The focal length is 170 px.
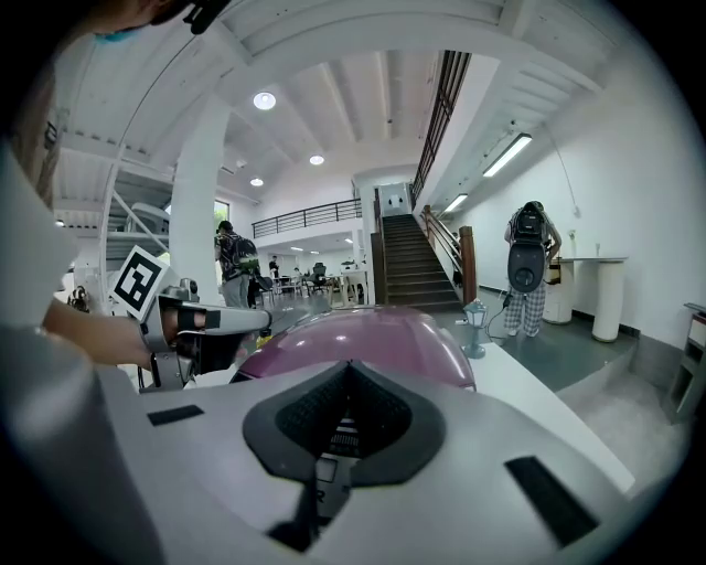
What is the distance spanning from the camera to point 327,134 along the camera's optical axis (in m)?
5.25

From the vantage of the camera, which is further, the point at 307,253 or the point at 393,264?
the point at 307,253

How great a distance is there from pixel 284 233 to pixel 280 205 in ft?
4.70

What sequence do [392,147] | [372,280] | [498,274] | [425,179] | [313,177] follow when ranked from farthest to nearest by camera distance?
[313,177] → [392,147] → [425,179] → [498,274] → [372,280]

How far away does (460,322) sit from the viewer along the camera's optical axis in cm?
187.4

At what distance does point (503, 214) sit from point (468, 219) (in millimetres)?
1588

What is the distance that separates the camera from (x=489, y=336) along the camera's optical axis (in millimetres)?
1546

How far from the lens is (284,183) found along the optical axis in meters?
6.90

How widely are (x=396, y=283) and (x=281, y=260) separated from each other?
20.200 ft

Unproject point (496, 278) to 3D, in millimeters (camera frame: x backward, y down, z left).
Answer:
(-3025, -27, -3181)

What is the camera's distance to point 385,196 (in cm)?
741.7

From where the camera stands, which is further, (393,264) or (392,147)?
(392,147)

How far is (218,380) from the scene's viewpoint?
2.562 ft

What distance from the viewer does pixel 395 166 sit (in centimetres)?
590.8

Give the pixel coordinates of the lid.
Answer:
(371, 338)

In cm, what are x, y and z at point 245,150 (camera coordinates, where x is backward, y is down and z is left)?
(-479.5, -500.8, 418.5)

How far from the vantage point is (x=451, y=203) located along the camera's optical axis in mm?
3548

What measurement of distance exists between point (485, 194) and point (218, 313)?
4.62 meters
